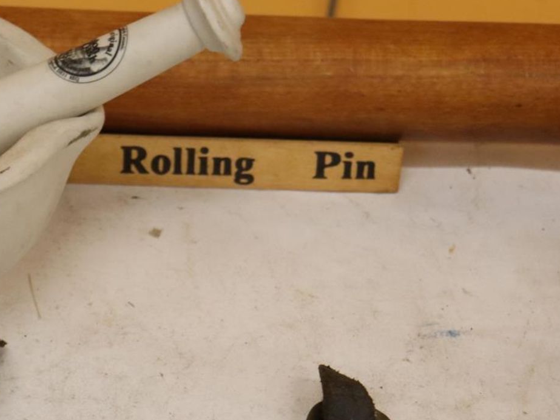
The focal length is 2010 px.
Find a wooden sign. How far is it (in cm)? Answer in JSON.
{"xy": [238, 164], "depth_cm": 79.1}
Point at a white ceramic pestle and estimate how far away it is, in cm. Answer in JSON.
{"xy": [22, 98], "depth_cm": 67.8}
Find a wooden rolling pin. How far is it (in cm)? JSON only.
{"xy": [330, 73], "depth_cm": 78.2}
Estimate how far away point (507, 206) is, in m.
0.795
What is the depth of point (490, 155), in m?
0.825
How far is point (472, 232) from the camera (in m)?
0.778
